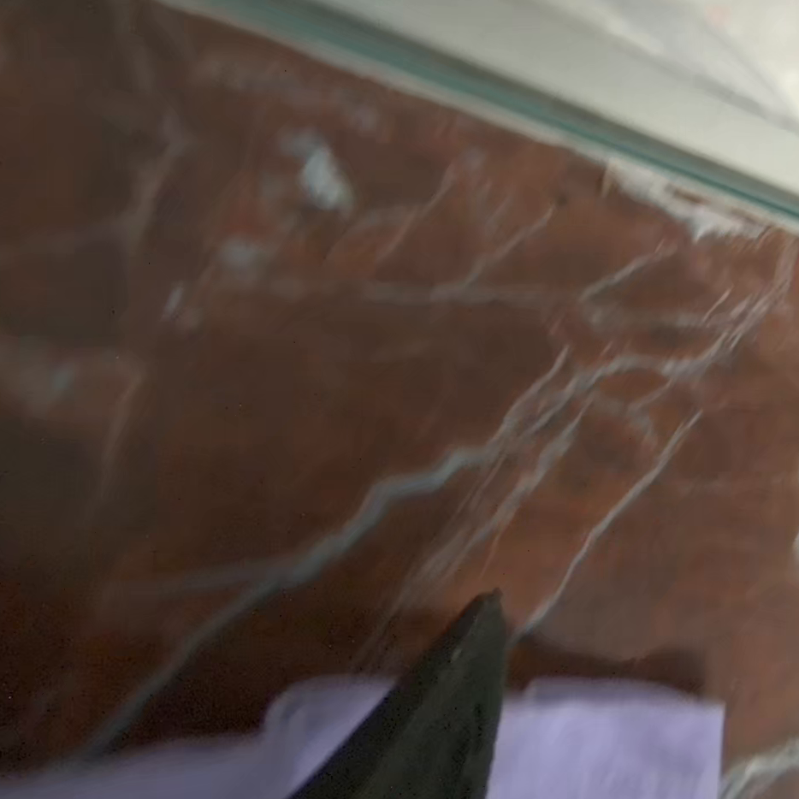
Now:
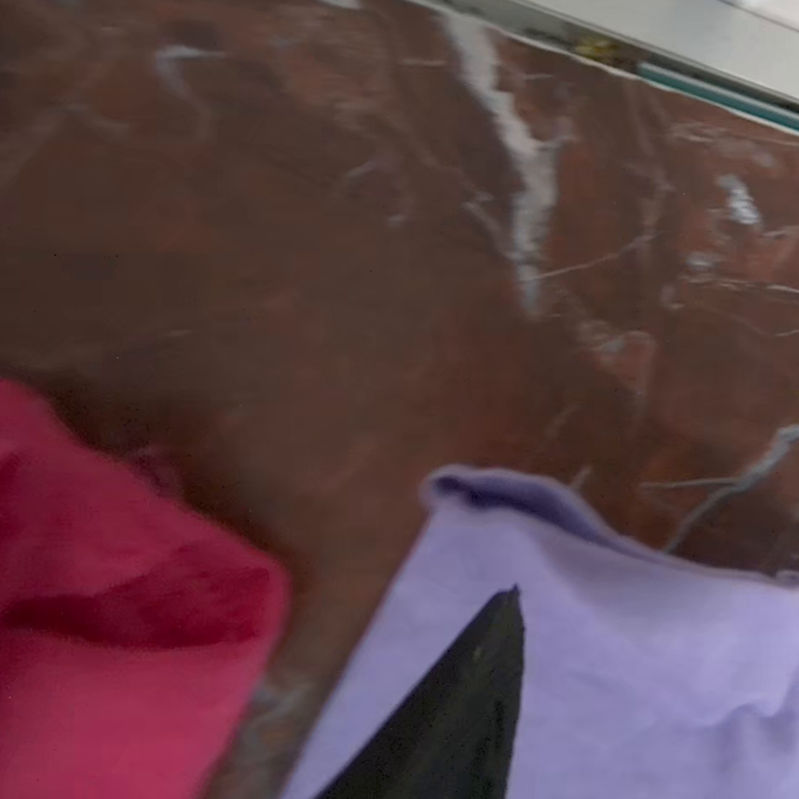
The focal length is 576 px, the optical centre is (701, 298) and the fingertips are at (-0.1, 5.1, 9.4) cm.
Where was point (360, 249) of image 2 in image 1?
out of view
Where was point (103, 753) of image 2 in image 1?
out of view
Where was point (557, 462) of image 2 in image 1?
out of view
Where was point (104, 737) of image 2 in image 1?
out of view
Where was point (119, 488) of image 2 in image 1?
out of view
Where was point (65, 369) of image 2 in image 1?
out of view
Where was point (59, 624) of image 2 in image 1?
out of view
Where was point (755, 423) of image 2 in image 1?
[334, 480]
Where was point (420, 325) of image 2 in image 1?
out of view
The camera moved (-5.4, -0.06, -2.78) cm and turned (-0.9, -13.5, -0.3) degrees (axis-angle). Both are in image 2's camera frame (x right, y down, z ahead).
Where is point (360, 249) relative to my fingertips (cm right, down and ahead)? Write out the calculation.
Same point in image 1: out of view, so can't triangulate
Estimated depth ~ 12.2 cm
Right of the camera = (x - centre x) * depth / focal length = (360 - 701) * 12.2 / 576 = -7.2 cm
Down from the camera = (y - centre y) * depth / focal length = (249 - 298) * 12.2 / 576 = -1.0 cm
From the fingertips = (right, down, depth) - fingertips = (-7.2, -1.0, 12.2) - (-0.1, 5.1, 9.4) = (-7.1, -6.1, 2.8) cm
Would the fingertips close on that exact spot? no
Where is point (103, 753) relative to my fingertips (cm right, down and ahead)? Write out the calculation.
Same point in image 1: out of view, so can't triangulate
Estimated depth ~ 8.8 cm
Right of the camera ~ -9.2 cm
Down from the camera ~ 6.5 cm
From the fingertips = (right, down, depth) - fingertips = (-9.2, 6.5, 8.8) - (-0.1, 5.1, 9.4) = (-9.1, 1.4, -0.6) cm
Would the fingertips close on that exact spot? no
